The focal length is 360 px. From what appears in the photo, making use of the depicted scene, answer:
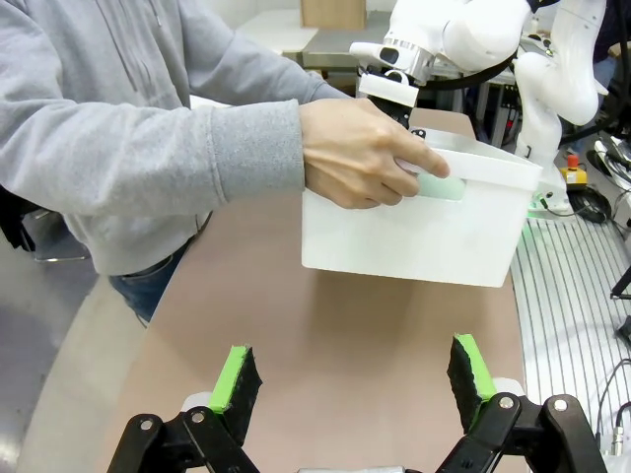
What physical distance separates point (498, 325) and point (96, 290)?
1.94 metres

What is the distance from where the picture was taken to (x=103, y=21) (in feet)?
1.25

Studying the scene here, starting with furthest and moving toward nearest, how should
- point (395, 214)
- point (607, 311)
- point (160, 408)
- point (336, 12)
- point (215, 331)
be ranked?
1. point (336, 12)
2. point (607, 311)
3. point (215, 331)
4. point (160, 408)
5. point (395, 214)

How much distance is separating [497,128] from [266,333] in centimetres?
206.8

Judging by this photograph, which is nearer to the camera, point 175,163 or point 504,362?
point 175,163

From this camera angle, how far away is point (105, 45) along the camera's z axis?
1.300 ft

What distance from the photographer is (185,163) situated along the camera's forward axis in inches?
11.13

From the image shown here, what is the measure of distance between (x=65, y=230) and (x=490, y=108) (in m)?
3.15

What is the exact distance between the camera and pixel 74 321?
5.175 ft

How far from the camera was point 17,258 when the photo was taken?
1.91 meters

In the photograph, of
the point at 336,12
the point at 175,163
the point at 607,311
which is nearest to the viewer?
the point at 175,163

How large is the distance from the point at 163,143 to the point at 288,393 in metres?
0.36

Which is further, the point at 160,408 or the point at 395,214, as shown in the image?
the point at 160,408

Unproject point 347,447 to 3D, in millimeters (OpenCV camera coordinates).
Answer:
(40, 264, 409)

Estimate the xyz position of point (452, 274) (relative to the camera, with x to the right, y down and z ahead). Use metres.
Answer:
(0.156, 0.036, 0.391)

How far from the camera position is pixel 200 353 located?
0.51 meters

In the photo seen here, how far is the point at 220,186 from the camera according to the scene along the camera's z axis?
0.30m

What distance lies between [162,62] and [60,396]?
162.2cm

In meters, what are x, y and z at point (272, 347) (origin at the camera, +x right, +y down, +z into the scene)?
(-0.065, 0.156, 0.515)

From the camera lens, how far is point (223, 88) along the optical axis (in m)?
0.59

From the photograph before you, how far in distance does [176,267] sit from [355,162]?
18.36 inches

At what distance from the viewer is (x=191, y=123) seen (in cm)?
28.5

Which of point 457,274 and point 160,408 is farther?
point 160,408
